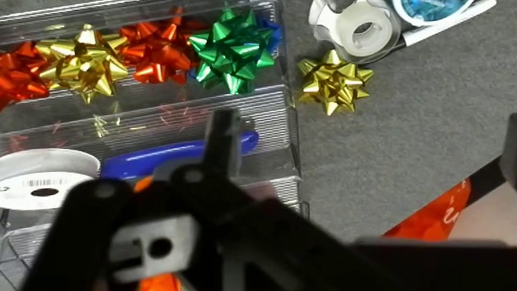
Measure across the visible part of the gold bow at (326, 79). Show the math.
Physical size ≈ 6.6 cm
Endpoints: (298, 66), (363, 98)
Size in the image = √((363 − 298)² + (98 − 66)²) = 72 px
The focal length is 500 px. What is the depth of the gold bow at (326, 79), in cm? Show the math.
Depth = focal length × physical size / size in the image = 500 × 6.6 / 72 = 45.8 cm
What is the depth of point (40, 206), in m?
0.40
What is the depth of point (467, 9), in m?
0.43
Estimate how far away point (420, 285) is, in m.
0.08
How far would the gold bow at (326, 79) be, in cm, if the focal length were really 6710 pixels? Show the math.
Depth = focal length × physical size / size in the image = 6710 × 6.6 / 72 = 615.1 cm
